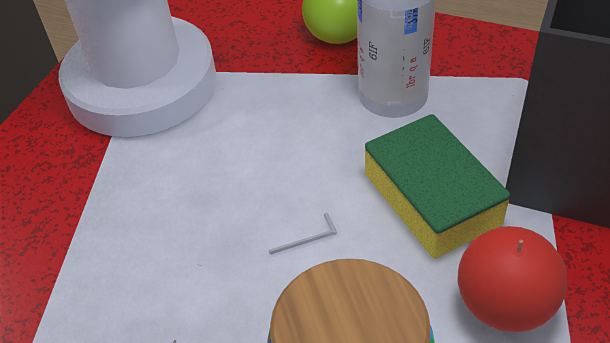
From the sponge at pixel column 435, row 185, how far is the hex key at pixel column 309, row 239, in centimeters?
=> Estimated: 10.5 centimetres.
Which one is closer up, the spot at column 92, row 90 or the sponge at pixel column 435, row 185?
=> The sponge at pixel column 435, row 185 is closer.
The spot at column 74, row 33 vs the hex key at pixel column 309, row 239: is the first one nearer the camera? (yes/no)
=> No.
